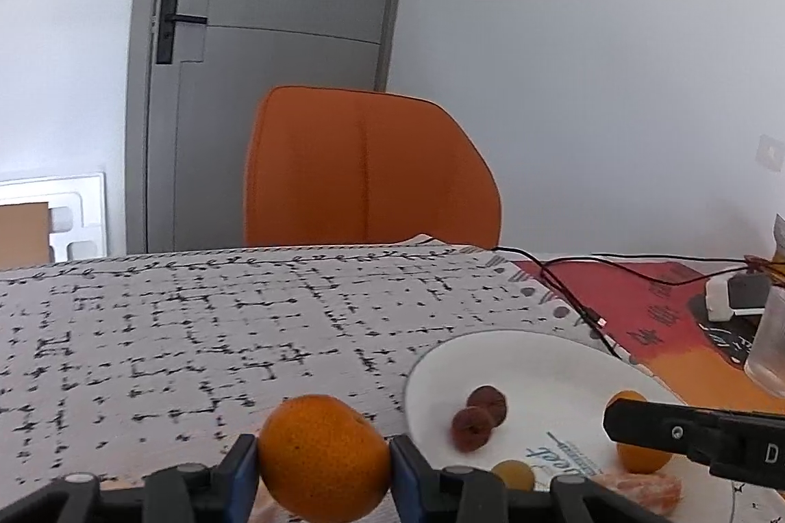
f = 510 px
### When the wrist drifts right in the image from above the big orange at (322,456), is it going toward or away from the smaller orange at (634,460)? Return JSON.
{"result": "toward"}

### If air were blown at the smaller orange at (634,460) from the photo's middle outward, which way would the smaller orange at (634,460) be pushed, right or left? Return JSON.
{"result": "right"}

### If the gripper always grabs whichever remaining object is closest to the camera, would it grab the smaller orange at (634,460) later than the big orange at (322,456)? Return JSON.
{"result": "yes"}

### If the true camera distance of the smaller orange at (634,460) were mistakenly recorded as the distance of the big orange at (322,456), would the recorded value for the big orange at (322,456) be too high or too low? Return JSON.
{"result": "too high"}

